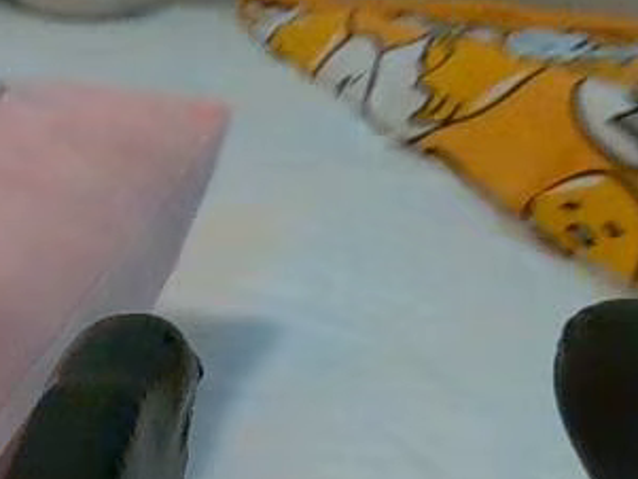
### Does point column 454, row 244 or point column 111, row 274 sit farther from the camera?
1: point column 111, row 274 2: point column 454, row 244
2

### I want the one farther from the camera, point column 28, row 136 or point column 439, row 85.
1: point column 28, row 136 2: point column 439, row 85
2

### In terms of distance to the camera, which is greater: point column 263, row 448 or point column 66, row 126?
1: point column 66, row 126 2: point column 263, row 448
2

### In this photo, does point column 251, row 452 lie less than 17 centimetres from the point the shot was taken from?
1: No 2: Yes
1

